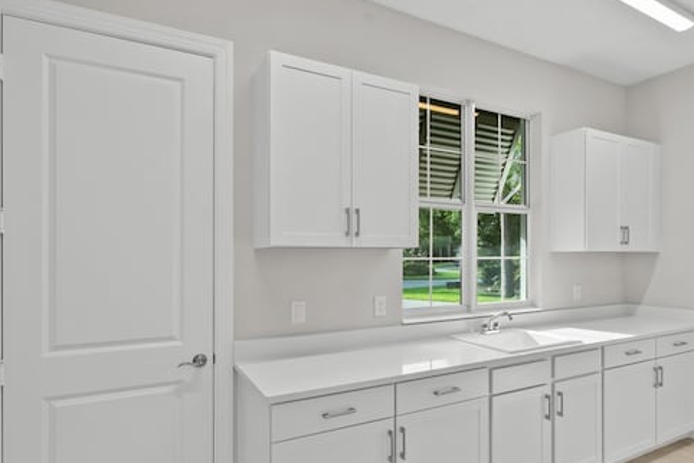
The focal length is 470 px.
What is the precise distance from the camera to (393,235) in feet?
8.03

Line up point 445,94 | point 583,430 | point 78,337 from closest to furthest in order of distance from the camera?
point 78,337 → point 583,430 → point 445,94

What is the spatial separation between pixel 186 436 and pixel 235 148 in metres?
1.40

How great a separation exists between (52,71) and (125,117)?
0.30 meters

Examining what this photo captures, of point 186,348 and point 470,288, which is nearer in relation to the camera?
point 186,348

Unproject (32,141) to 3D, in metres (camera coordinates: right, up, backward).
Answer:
(-1.25, 0.36, -2.02)

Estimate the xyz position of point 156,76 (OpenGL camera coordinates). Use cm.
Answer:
(-86, 70, -225)

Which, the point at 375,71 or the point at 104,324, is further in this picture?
the point at 375,71

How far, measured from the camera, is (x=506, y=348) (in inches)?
105

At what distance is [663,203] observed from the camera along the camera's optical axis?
3674 mm

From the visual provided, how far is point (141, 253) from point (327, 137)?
1.00 metres

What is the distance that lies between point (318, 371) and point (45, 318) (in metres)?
1.14

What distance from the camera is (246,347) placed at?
92.9 inches

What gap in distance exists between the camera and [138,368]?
2141 mm

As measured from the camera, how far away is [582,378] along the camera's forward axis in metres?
2.63

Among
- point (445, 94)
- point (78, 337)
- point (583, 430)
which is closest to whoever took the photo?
point (78, 337)

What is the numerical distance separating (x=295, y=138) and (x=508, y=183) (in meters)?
1.94

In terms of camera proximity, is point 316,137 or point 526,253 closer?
point 316,137

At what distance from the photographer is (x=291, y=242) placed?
222cm

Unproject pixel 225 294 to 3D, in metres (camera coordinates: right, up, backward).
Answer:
(-0.59, -0.31, -2.33)

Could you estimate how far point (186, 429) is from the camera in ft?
7.23

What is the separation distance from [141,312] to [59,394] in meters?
0.44

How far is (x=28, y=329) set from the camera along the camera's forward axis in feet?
6.51
